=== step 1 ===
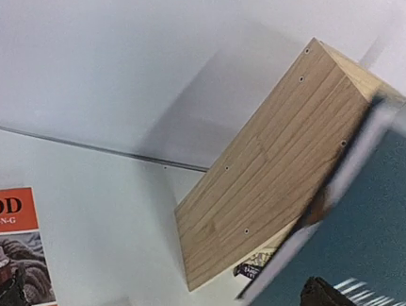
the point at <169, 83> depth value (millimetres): 658
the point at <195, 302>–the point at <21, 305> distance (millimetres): 578
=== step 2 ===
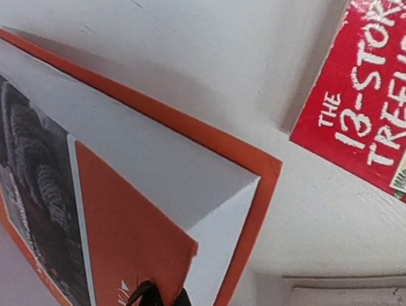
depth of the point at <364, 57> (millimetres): 141
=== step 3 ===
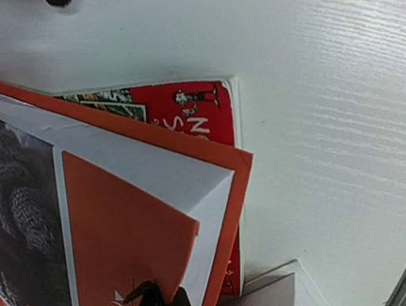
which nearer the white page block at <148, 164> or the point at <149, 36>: white page block at <148, 164>
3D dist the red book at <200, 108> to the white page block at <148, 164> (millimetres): 55
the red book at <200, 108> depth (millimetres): 148
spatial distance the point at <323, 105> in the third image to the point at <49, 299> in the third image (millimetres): 166
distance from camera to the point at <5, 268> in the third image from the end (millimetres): 416
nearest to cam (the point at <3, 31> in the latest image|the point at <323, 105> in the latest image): point at <323, 105> in the latest image
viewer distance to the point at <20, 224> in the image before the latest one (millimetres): 201
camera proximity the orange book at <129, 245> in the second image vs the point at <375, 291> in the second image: orange book at <129, 245> in the second image
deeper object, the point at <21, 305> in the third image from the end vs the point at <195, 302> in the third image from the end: point at <195, 302> in the third image from the end
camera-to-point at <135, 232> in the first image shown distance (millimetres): 639
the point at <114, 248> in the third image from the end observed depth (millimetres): 592
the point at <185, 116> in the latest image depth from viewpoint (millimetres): 151
